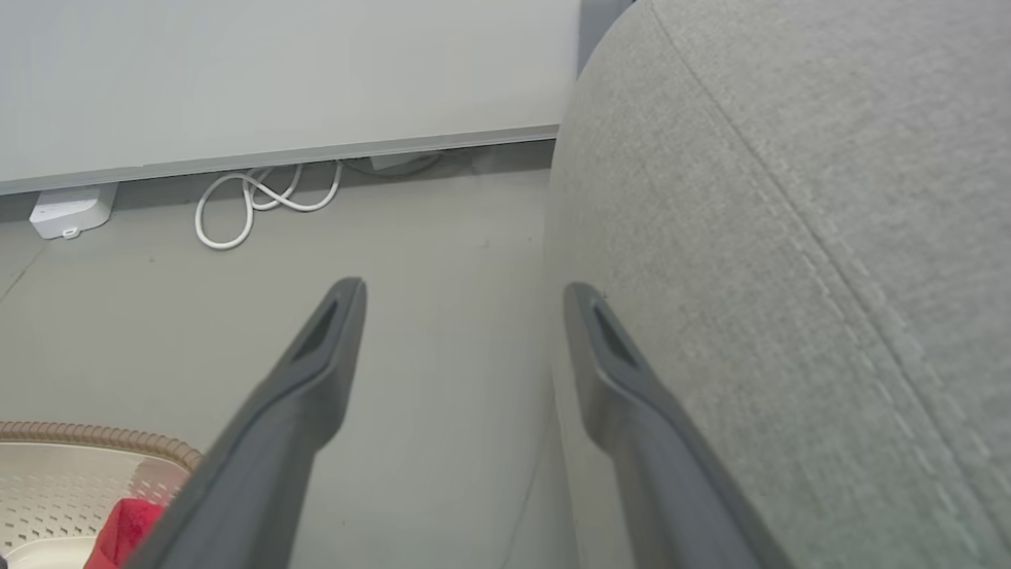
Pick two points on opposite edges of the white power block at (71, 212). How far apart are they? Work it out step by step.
Physical size ≈ 10.7 cm
Endpoints: (29, 218), (111, 208)
Size in the image = √((111 − 29)² + (218 − 208)²) = 83 px
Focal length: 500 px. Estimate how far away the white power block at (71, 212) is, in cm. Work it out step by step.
Depth = focal length × physical size ÷ size in the image = 500 × 10.7 ÷ 83 = 64.5 cm
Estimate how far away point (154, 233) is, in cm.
67.9
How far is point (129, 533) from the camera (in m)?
0.330
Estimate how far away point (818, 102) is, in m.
0.142
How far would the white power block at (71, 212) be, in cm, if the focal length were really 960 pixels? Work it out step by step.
Depth = focal length × physical size ÷ size in the image = 960 × 10.7 ÷ 83 = 123.8 cm
